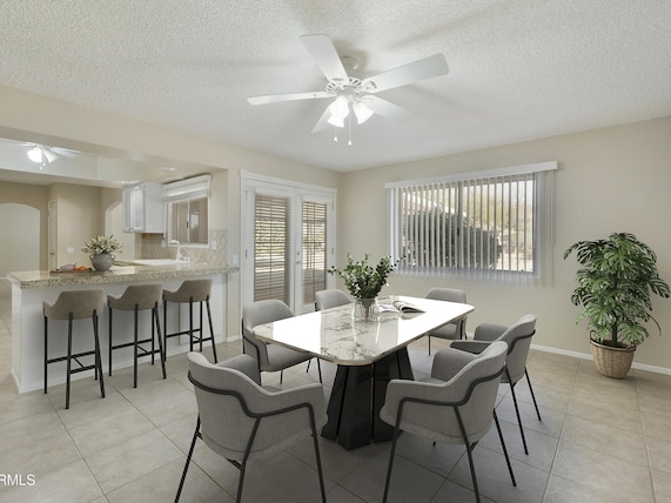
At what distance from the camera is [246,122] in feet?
11.4

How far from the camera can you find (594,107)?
312cm

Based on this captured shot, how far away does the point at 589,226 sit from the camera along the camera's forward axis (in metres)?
3.76

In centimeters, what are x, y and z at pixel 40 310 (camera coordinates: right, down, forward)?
(-263, 53, 288)

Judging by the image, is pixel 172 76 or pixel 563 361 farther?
pixel 563 361

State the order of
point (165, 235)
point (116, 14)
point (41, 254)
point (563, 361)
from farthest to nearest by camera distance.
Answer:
point (41, 254)
point (165, 235)
point (563, 361)
point (116, 14)

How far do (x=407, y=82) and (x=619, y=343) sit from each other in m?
3.34

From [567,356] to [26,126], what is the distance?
5808 mm

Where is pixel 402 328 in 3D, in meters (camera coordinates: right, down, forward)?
(0.45, 0.52, 2.25)

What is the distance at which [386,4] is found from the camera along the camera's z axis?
69.2 inches

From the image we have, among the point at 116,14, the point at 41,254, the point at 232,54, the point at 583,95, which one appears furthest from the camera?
the point at 41,254

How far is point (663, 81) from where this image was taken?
2.62 meters

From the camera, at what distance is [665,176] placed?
3.38 metres

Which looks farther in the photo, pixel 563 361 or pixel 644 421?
pixel 563 361

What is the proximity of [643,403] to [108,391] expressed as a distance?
450 centimetres

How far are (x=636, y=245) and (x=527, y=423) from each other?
213cm

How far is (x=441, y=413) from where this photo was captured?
1.55 meters

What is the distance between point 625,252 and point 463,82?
2187mm

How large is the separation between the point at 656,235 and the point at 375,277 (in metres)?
3.11

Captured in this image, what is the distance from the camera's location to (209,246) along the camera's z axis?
4568 millimetres

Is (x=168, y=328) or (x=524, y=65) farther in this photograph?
(x=168, y=328)

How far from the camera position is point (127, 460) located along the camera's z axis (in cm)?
198

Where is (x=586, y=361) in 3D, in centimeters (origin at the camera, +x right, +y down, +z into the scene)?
(277, 121, 375)
